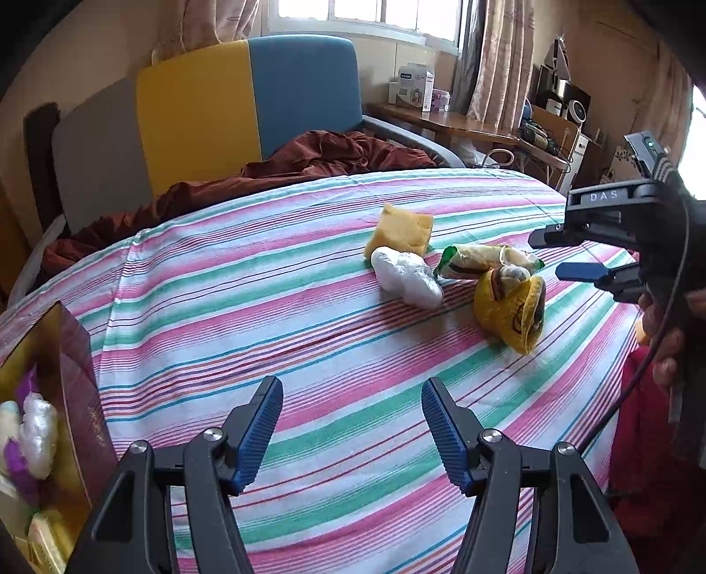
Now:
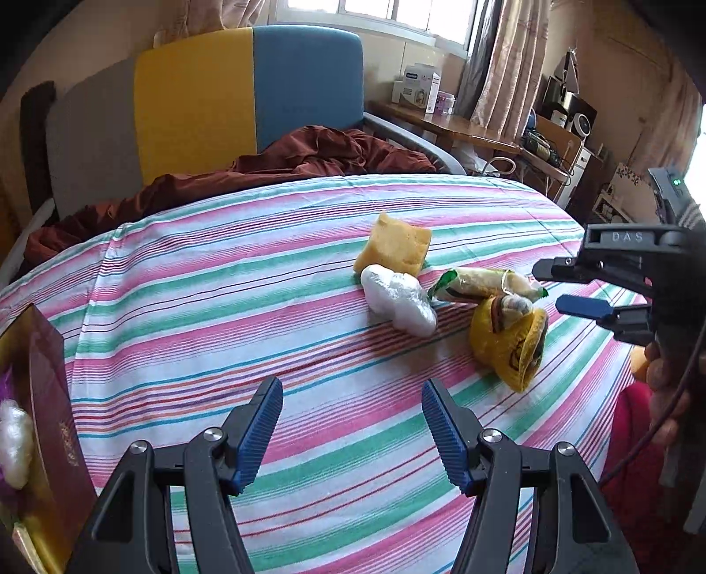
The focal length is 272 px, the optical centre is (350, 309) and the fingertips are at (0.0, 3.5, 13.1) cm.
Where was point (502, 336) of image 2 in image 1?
[503, 303]
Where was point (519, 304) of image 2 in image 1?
[515, 272]
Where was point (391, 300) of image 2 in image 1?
[399, 276]
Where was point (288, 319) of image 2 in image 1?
[308, 300]
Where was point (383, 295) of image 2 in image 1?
[392, 272]
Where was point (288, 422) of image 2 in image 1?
[311, 389]
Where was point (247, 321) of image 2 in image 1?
[270, 304]
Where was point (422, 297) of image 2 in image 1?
[428, 273]
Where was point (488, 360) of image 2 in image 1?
[492, 327]
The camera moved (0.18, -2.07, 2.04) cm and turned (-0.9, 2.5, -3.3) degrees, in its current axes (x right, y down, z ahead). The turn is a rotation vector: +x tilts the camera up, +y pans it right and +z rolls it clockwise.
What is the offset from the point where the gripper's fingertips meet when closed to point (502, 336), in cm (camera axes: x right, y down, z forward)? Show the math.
Same point in image 1: (503, 303)
Lens distortion: too large to triangulate
Depth ≈ 17.5 cm
Right of the camera ≈ 11.0 cm
Down from the camera ≈ 2.0 cm
From the fingertips = (right, down, depth) - fingertips = (11.0, 2.0, 17.5) - (0.0, 3.5, 13.1) = (11.0, -1.5, 4.4) cm
Between the fingers? no
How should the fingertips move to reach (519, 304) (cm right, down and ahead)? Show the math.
Same point in image 1: (515, 272)
Lens distortion: too large to triangulate
Depth ≈ 17.1 cm
Right of the camera ≈ 12.3 cm
Down from the camera ≈ -0.4 cm
From the fingertips = (right, down, depth) - fingertips = (12.3, -0.4, 17.1) - (0.0, 3.5, 13.1) = (12.3, -3.9, 4.0) cm
Between the fingers? no
